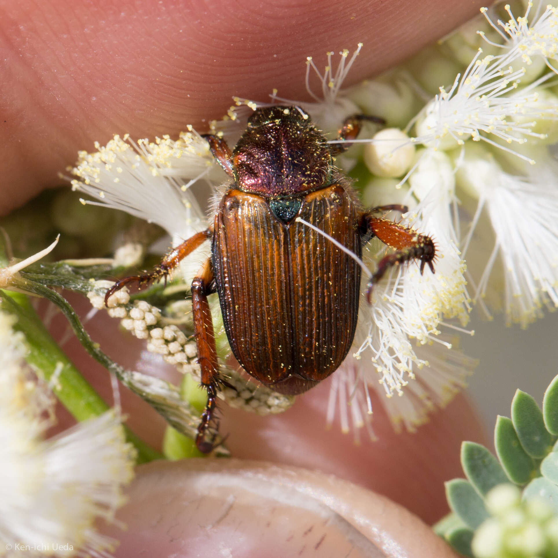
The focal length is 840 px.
Question: Estimate the actual length of the white fuzzy flower at (419, 308). (in inches) Answer in JSON.
Answer: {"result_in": 0.4}

Question: distance the white fuzzy flower at (419, 308) and the flower bud cluster at (182, 349)
(in inches) Answer in JSON.
Answer: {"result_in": 0.4}

